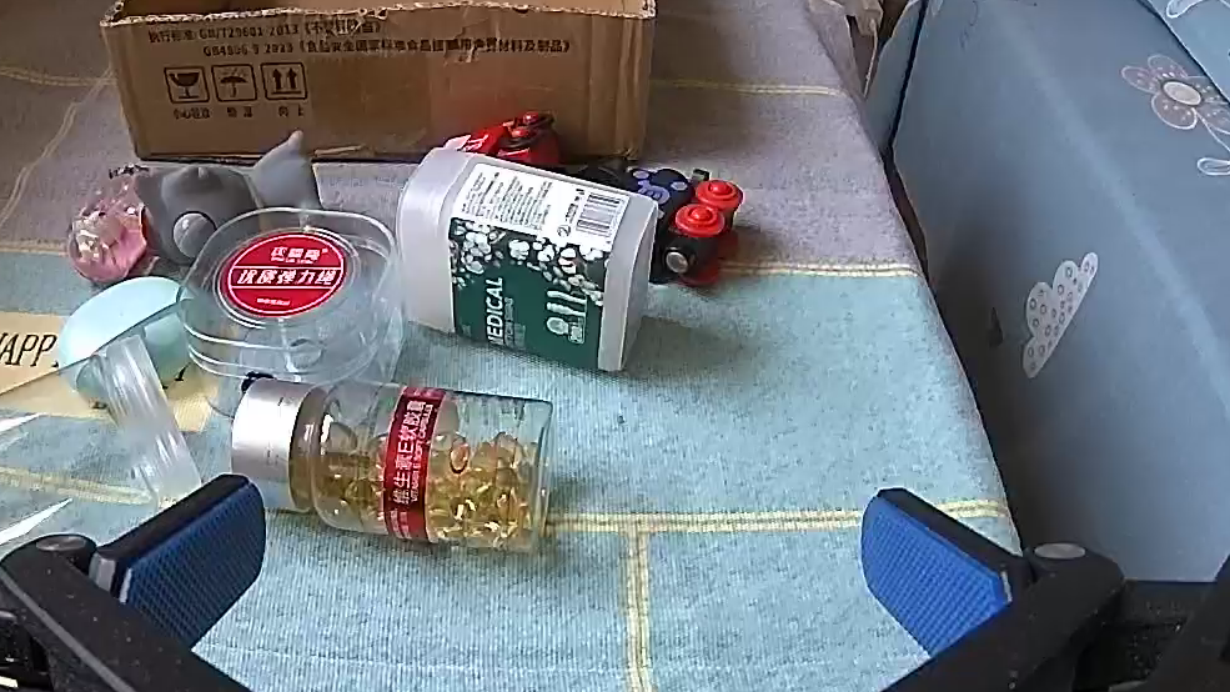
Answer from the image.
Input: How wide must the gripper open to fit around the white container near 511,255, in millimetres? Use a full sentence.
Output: For the white container near 511,255, the width is 87 mm.
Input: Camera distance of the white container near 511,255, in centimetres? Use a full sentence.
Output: From the lens, the white container near 511,255 is about 30.6 cm away.
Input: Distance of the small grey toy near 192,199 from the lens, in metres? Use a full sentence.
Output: The camera is separated from the small grey toy near 192,199 by 0.333 m.
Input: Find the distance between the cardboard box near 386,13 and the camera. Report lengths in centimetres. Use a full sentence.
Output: The estimated depth of the cardboard box near 386,13 from the camera is 38.1 cm.
